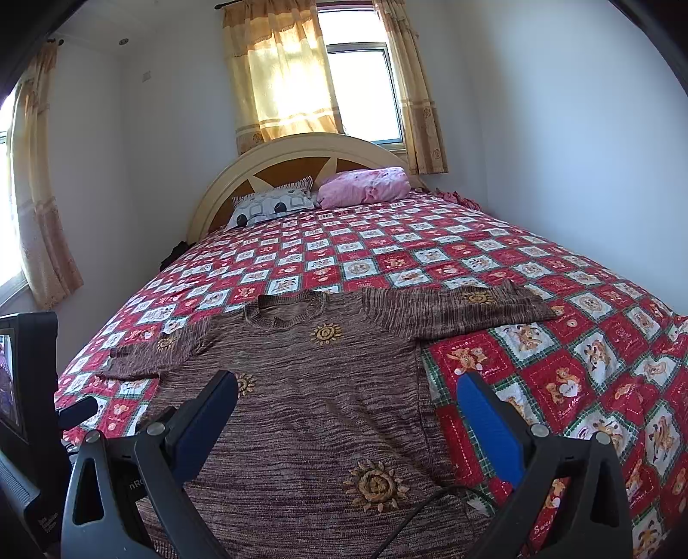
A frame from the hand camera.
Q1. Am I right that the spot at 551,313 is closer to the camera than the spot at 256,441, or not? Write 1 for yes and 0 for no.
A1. 0

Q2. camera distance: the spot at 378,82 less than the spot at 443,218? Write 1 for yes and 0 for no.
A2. 0

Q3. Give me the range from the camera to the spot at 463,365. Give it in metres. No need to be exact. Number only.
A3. 0.29

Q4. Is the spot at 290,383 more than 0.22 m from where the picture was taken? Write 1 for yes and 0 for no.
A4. 1

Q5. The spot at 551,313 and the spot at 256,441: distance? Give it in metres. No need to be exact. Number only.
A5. 0.44

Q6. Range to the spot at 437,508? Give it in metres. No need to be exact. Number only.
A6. 0.15

